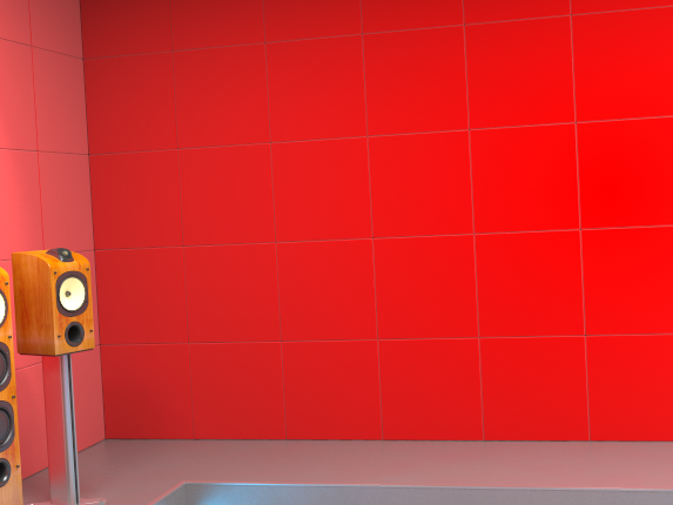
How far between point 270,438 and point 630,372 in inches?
71.1

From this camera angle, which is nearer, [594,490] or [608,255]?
[594,490]

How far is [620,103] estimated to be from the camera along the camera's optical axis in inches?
188

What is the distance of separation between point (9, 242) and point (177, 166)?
3.24 ft

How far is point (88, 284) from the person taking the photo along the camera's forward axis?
4.23 metres

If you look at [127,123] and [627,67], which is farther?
[127,123]

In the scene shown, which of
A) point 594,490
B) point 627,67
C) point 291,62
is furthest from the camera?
point 291,62

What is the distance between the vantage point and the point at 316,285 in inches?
205

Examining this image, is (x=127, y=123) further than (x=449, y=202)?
Yes

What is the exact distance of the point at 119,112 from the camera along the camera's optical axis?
5414mm

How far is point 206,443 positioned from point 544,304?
1839mm

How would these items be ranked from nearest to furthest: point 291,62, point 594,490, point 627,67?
point 594,490 → point 627,67 → point 291,62

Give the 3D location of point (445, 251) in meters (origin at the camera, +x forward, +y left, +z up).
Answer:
(5.02, -0.53, 0.00)

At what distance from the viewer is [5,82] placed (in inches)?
187

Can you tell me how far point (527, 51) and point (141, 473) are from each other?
265 centimetres

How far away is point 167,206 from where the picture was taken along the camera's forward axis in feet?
17.6

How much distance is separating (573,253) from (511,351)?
0.56 m

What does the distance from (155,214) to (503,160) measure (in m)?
1.80

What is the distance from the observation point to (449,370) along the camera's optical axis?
5047 mm

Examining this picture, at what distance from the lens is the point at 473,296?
5.00 meters

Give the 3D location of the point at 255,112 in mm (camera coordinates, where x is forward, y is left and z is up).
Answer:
(5226, 406, 705)

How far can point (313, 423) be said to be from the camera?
5.24m

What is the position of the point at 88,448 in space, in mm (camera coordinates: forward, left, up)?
(5354, 1262, -996)
